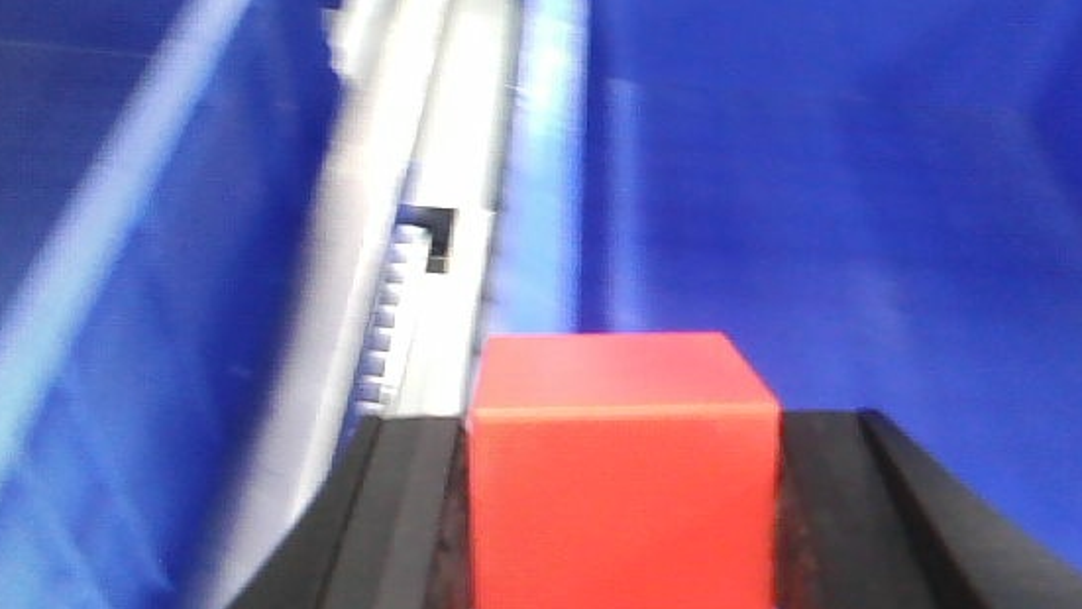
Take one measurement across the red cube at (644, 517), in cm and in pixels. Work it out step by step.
Physical span ≈ 3.2 cm
Edge pixels: (472, 517), (772, 517)
Span in the image = 772 - 472 = 300 px
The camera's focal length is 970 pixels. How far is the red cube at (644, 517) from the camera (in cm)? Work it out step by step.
Distance from the camera = focal length × physical span / span in the image = 970 × 3.2 / 300 = 10.3 cm
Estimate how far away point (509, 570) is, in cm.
10.3
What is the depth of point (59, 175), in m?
0.512
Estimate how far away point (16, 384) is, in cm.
24.8
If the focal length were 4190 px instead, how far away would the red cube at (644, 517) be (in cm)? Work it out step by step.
Distance from the camera = focal length × physical span / span in the image = 4190 × 3.2 / 300 = 44.7 cm
